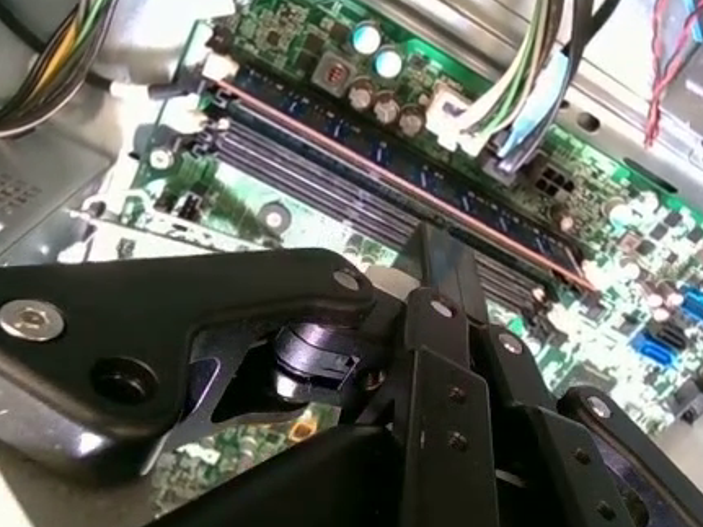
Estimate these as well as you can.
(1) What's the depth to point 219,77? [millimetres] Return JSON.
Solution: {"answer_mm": 199}
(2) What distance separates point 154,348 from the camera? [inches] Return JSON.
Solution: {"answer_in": 3.0}
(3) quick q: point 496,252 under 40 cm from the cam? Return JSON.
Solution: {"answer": true}
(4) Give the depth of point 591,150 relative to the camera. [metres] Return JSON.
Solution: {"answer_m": 0.221}
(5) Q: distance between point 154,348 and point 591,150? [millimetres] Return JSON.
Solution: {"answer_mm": 186}
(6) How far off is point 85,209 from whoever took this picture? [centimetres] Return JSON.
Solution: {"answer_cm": 21.4}
